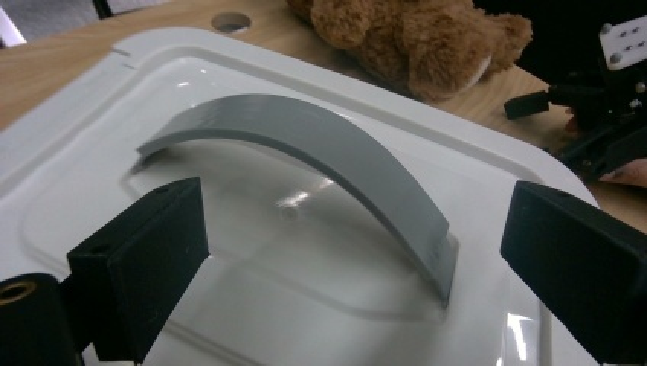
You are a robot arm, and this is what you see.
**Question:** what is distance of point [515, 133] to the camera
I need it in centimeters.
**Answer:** 35.7 cm from the camera.

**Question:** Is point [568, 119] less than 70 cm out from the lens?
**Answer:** yes

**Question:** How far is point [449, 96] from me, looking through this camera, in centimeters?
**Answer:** Somewhere near 27.6 cm.

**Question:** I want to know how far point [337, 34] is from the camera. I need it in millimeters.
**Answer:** I'd estimate 301 mm.

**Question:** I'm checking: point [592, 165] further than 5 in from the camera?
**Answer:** yes

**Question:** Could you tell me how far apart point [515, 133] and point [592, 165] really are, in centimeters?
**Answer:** Close to 10.1 cm.

